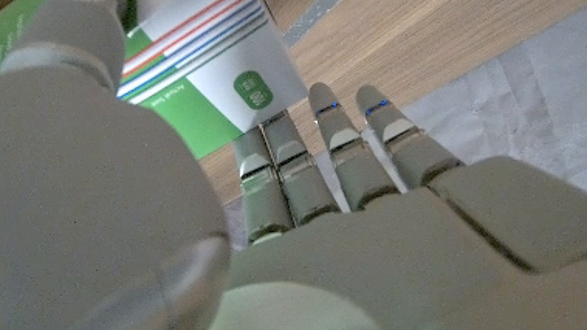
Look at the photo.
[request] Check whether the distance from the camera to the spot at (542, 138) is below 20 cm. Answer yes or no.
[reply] No
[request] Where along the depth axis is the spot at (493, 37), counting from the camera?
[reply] 37.5 cm
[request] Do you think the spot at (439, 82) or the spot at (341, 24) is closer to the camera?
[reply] The spot at (341, 24)
